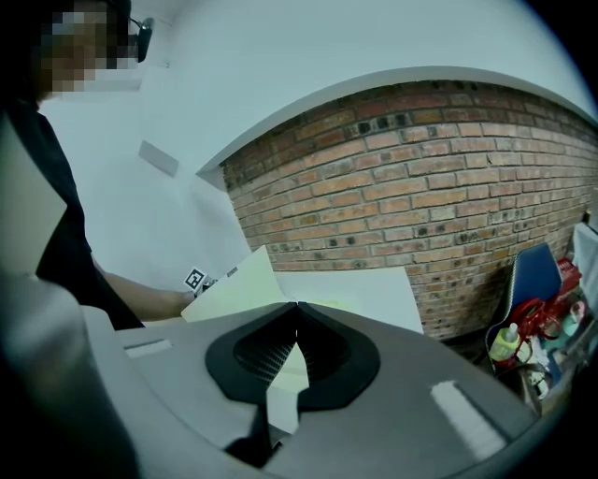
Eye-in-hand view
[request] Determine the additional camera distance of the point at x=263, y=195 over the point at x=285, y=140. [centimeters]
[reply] 14.0 cm.
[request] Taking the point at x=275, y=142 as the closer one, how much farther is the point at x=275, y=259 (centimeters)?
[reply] 25.7 cm.
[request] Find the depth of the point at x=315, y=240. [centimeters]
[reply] 64.4 cm.
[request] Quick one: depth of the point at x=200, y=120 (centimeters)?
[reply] 44.1 cm.
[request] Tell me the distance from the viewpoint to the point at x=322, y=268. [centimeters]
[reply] 68.8 cm.
